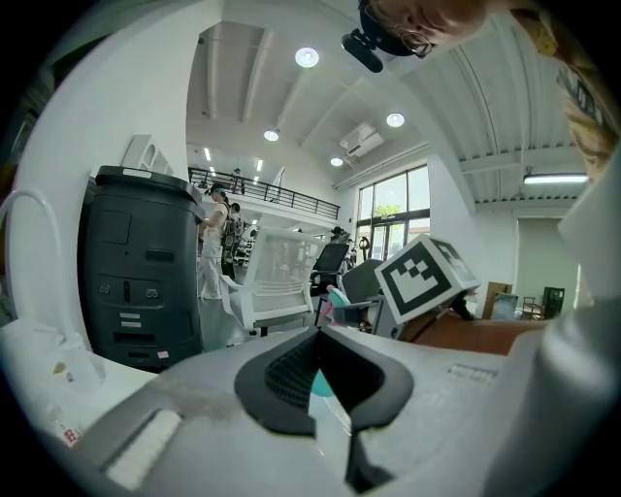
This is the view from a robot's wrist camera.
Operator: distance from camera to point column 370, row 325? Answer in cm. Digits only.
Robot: 16
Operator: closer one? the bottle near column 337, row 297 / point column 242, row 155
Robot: bottle near column 337, row 297
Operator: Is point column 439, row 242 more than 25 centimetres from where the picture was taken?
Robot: no
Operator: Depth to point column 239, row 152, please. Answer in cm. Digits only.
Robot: 455
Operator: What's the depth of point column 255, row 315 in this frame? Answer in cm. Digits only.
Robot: 66
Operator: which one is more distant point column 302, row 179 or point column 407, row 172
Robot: point column 302, row 179
